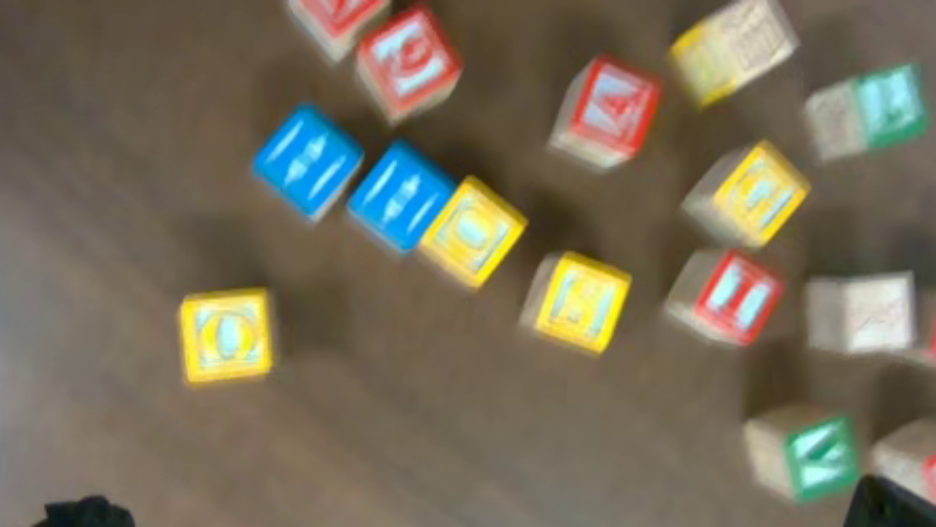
Q1. How wide should I open the fingers to get around the blue cube seen at column 308, row 161 (inches)?
A1. 1.3

Q2. is the yellow cube seen at column 477, row 228 thinner than 3 inches across
(Y/N)
A2. Y.

Q3. Based on this photo, what's the distance between the blue cube seen at column 308, row 161 and the yellow cube seen at column 477, row 228 (inches)?
A3. 2.7

